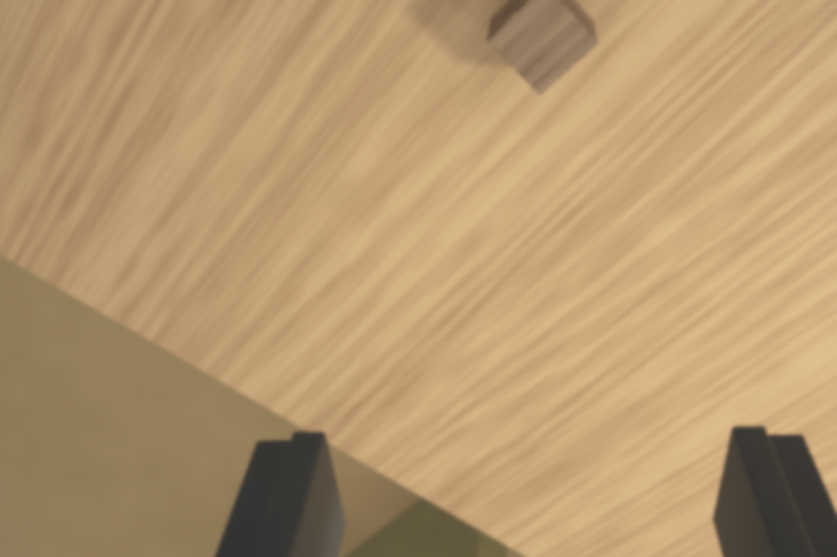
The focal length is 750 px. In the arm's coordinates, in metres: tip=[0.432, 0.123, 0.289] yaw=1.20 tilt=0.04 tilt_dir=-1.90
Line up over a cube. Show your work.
Cube: pixel (543, 31)
Spot straight below the gripper: (535, 59)
Offset right in the picture ≈ 0.004 m
Offset up in the picture ≈ 0.012 m
Picture right, in the arm's axes = (cos(yaw), sin(yaw)) = (cos(1.20), sin(1.20)) = (0.362, 0.932)
Picture up, in the arm's axes = (-sin(yaw), cos(yaw)) = (-0.932, 0.362)
Move = offset right · picture right + offset up · picture up = 0.004 · (0.362, 0.932) + 0.012 · (-0.932, 0.362) = (-0.010, 0.008) m
New position = tip + move = (0.432, 0.123) + (-0.010, 0.008) = (0.422, 0.131) m
Length of the move = √((-0.010)² + 0.008²) = 0.013 m
Already lined up (within 0.02 m)? 0.013 < 0.02, so yes
